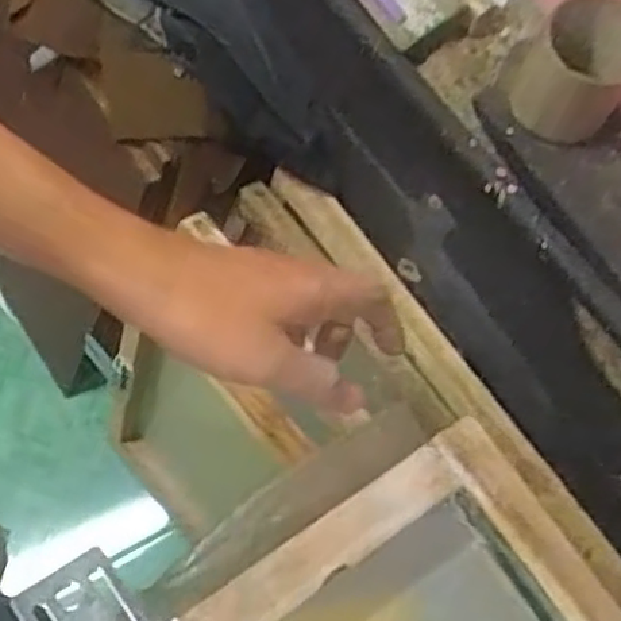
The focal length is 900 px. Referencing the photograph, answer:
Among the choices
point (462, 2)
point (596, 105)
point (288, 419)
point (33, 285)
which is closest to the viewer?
point (596, 105)

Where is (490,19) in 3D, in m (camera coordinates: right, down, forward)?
(0.172, -0.280, 0.932)

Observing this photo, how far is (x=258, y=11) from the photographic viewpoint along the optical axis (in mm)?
1107

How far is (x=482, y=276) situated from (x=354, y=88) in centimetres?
24.6

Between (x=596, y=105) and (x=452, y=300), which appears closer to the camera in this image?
(x=596, y=105)

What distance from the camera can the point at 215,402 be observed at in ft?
4.410

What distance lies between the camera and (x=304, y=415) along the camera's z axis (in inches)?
39.72

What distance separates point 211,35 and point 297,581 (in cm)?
75.4

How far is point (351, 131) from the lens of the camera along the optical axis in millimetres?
1064

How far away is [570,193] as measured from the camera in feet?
2.726

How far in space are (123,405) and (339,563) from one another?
40.96 inches

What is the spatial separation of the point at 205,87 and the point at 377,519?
0.752m

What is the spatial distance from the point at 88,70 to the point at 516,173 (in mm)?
577

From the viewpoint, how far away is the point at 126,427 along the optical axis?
142.1cm

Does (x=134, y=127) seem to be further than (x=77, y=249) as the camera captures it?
Yes

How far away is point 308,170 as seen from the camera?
112.1cm

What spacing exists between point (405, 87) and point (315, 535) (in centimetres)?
58.4

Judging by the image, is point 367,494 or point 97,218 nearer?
point 97,218

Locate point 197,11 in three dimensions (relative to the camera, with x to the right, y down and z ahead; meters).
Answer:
(-0.132, -0.341, 1.064)

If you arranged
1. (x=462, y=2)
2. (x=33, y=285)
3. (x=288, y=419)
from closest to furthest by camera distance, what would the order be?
(x=462, y=2) < (x=288, y=419) < (x=33, y=285)

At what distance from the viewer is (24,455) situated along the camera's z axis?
1.433m

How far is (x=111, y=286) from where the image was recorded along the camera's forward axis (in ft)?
1.288

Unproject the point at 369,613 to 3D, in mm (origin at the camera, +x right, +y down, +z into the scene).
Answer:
(33, 168, 491)
